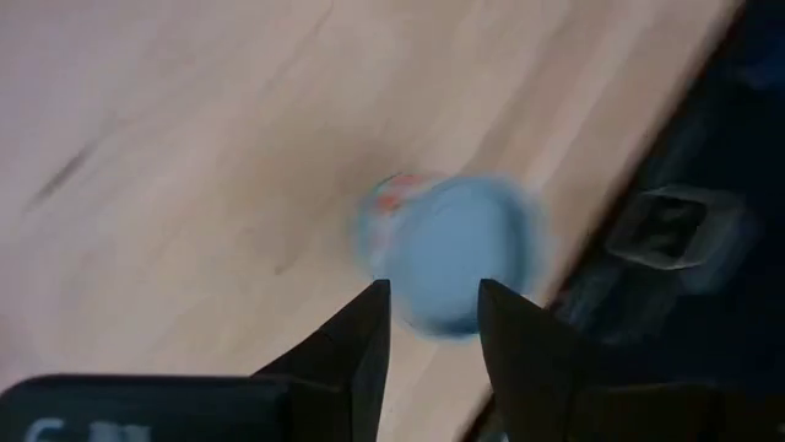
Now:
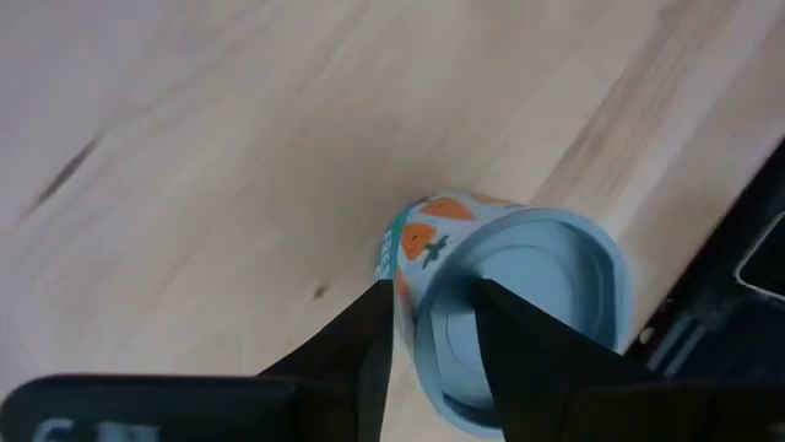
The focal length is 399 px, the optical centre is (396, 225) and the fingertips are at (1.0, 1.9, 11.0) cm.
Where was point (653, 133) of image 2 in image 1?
[548, 130]
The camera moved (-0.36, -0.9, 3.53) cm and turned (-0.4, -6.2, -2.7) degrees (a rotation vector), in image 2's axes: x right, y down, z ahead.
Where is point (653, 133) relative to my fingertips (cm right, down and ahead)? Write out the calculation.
In image 1: (548, 130)
Lens distortion: small
Corrected for the turn = (548, 130) rotated by (0.4, 6.2, 2.7) degrees = (605, 131)
Shift in x = 605 - 653 = -48 px
Pixels from centre = 605 - 396 = 209 px
Depth = (focal length × move right - pixels from centre × move ahead) / shift = (399 × (-0.36) - 209 × 3.53) / (-48) = (-143.64 - 737.77) / (-48) = -881.41 / (-48) = 18.4 cm
Right of the camera ≈ 12.0 cm
Down from the camera ≈ -4.3 cm
From the fingertips = (right, down, depth) - fingertips = (12.0, -4.3, 18.4) - (1.0, 1.9, 11.0) = (11.0, -6.2, 7.4) cm
Between the fingers? no
